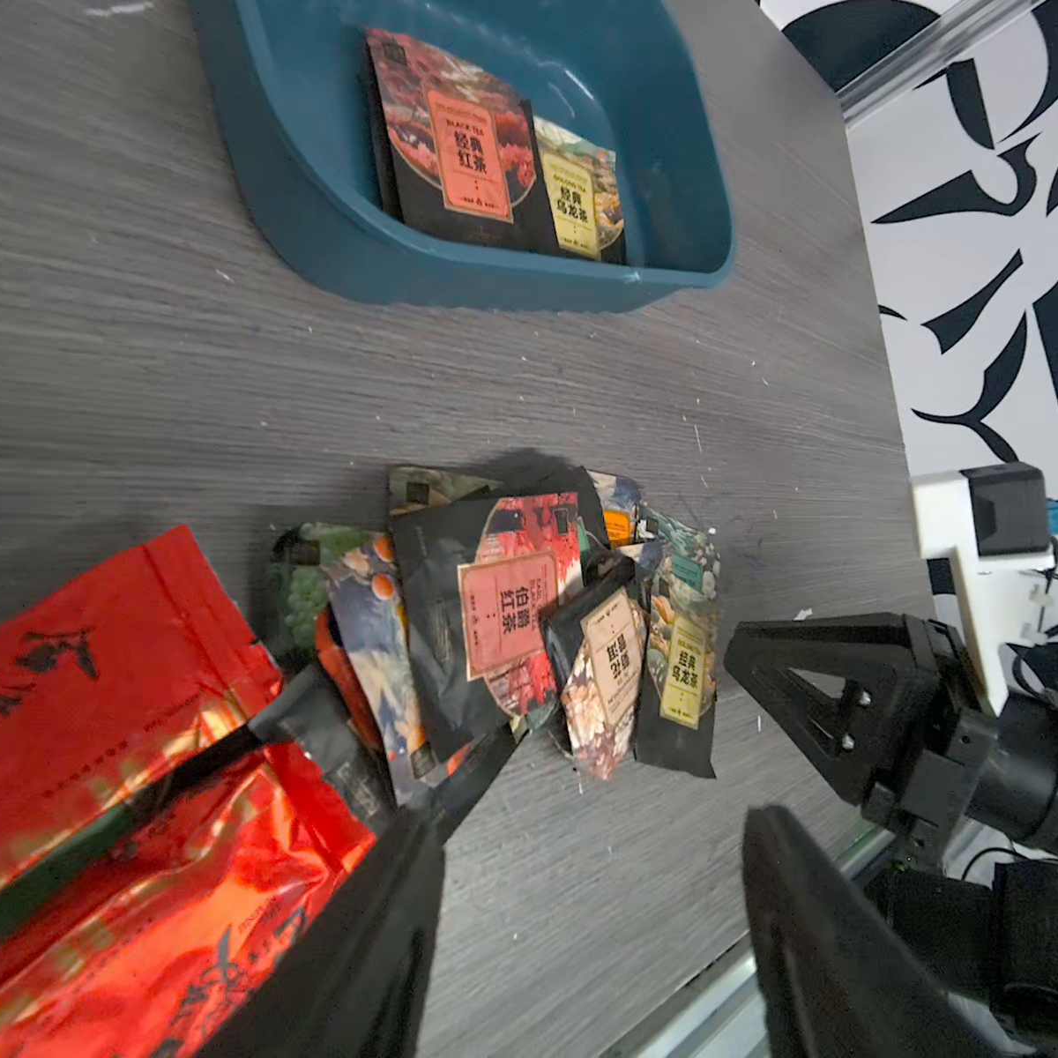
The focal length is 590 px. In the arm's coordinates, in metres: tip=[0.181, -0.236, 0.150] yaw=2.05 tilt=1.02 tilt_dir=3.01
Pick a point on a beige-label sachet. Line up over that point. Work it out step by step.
Beige-label sachet: at (621, 670)
Going straight down, the gripper lands at: (317, 787)
Error right in the picture ~ 0.131 m
Error up in the picture ~ 0.037 m
Picture right, in the arm's axes = (cos(yaw), sin(yaw)) = (cos(2.05), sin(2.05)) = (-0.461, 0.887)
Picture up, in the arm's axes = (-sin(yaw), cos(yaw)) = (-0.887, -0.461)
Move = error right * picture right + error up * picture up = 0.131 * (-0.461, 0.887) + 0.037 * (-0.887, -0.461) = (-0.093, 0.099) m
Target = tip + move = (0.181, -0.236) + (-0.093, 0.099) = (0.088, -0.137) m
Distance to move = sqrt((-0.093)**2 + 0.099**2) = 0.136 m
Already lined up (within 0.02 m)? 0.136 >= 0.02, so no
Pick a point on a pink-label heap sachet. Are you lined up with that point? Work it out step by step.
Pink-label heap sachet: at (510, 607)
Going straight down, the gripper lands at: (317, 787)
Error right in the picture ~ 0.062 m
Error up in the picture ~ 0.054 m
Picture right, in the arm's axes = (cos(yaw), sin(yaw)) = (cos(2.05), sin(2.05)) = (-0.461, 0.887)
Picture up, in the arm's axes = (-sin(yaw), cos(yaw)) = (-0.887, -0.461)
Move = error right * picture right + error up * picture up = 0.062 * (-0.461, 0.887) + 0.054 * (-0.887, -0.461) = (-0.076, 0.030) m
Target = tip + move = (0.181, -0.236) + (-0.076, 0.030) = (0.105, -0.206) m
Distance to move = sqrt((-0.076)**2 + 0.030**2) = 0.082 m
Lined up (within 0.02 m)? 0.082 >= 0.02, so no
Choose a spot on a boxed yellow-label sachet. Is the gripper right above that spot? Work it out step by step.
Boxed yellow-label sachet: at (576, 197)
Going straight down, the gripper lands at: (317, 787)
Error right in the picture ~ 0.108 m
Error up in the picture ~ 0.273 m
Picture right, in the arm's axes = (cos(yaw), sin(yaw)) = (cos(2.05), sin(2.05)) = (-0.461, 0.887)
Picture up, in the arm's axes = (-sin(yaw), cos(yaw)) = (-0.887, -0.461)
Move = error right * picture right + error up * picture up = 0.108 * (-0.461, 0.887) + 0.273 * (-0.887, -0.461) = (-0.292, -0.030) m
Target = tip + move = (0.181, -0.236) + (-0.292, -0.030) = (-0.111, -0.266) m
Distance to move = sqrt((-0.292)**2 + (-0.030)**2) = 0.294 m
Lined up (within 0.02 m)? 0.294 >= 0.02, so no
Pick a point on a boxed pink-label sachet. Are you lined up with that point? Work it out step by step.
Boxed pink-label sachet: at (473, 156)
Going straight down, the gripper lands at: (317, 787)
Error right in the picture ~ 0.036 m
Error up in the picture ~ 0.241 m
Picture right, in the arm's axes = (cos(yaw), sin(yaw)) = (cos(2.05), sin(2.05)) = (-0.461, 0.887)
Picture up, in the arm's axes = (-sin(yaw), cos(yaw)) = (-0.887, -0.461)
Move = error right * picture right + error up * picture up = 0.036 * (-0.461, 0.887) + 0.241 * (-0.887, -0.461) = (-0.230, -0.079) m
Target = tip + move = (0.181, -0.236) + (-0.230, -0.079) = (-0.049, -0.315) m
Distance to move = sqrt((-0.230)**2 + (-0.079)**2) = 0.243 m
Lined up (within 0.02 m)? 0.243 >= 0.02, so no
